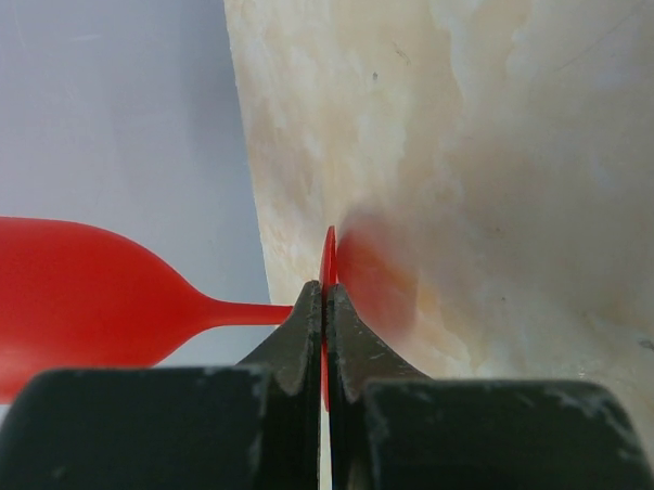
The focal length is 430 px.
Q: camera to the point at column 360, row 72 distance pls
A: I'd say 5.7 inches.
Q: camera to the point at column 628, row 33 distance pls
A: I'd say 2.9 inches.
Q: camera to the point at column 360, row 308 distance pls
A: I'd say 7.8 inches.
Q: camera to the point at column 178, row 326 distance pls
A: I'd say 5.9 inches.
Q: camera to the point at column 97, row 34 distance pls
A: I'd say 10.2 inches.
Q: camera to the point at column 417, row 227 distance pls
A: I'd say 5.6 inches.
